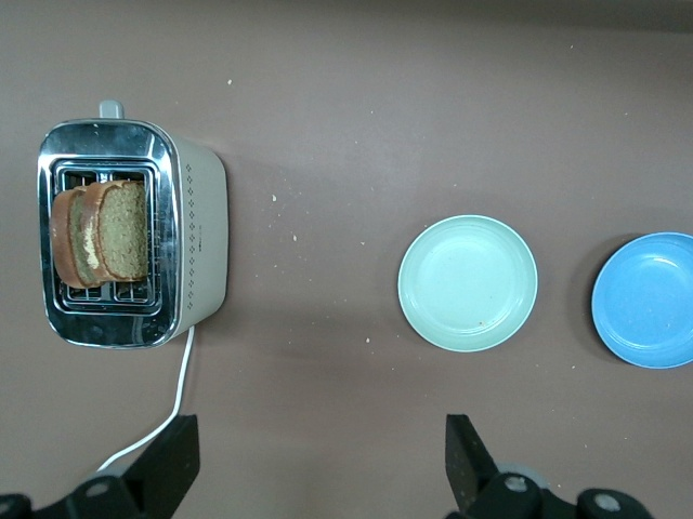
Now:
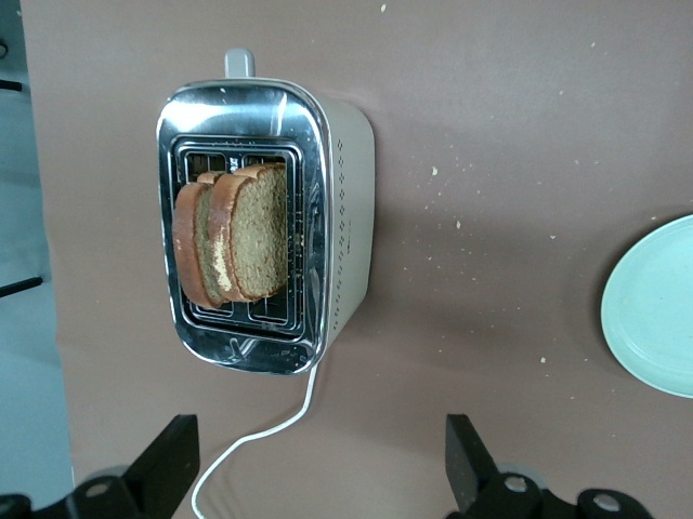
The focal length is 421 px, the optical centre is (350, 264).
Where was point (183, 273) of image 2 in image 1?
[57, 255]
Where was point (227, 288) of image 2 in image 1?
[95, 266]
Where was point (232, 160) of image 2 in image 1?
[102, 175]
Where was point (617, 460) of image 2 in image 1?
[431, 415]
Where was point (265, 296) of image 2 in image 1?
[129, 281]
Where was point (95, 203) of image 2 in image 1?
out of view
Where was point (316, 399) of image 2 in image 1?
[188, 398]
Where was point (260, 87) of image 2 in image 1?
[125, 124]
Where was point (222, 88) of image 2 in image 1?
[95, 124]
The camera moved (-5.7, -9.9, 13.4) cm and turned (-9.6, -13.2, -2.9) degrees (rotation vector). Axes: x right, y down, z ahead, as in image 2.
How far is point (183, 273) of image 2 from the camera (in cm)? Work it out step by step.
Same point in image 1: (57, 255)
Lens distortion: small
Corrected for the turn = (57, 255) rotated by (9.6, 13.2, 2.9) degrees = (182, 177)
Shift in y = 177 - 273 = -96 px
Pixels from centre = 177 - 264 = -87 px
Depth = (focal length * move down - pixels from centre * move ahead) / shift = (421 * (-9.9) - (-87) * 13.4) / (-96) = (-4167.9 - (-1165.8)) / (-96) = -3002.1 / (-96) = 31.3 cm
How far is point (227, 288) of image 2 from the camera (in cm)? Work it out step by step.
Same point in image 1: (95, 266)
Lens distortion: small
Corrected for the turn = (95, 266) rotated by (9.6, 13.2, 2.9) degrees = (213, 188)
Shift in y = 188 - 288 = -100 px
Pixels from centre = 188 - 264 = -76 px
Depth = (focal length * move down - pixels from centre * move ahead) / shift = (421 * (-9.9) - (-76) * 13.4) / (-100) = (-4167.9 - (-1018.4)) / (-100) = -3149.5 / (-100) = 31.5 cm
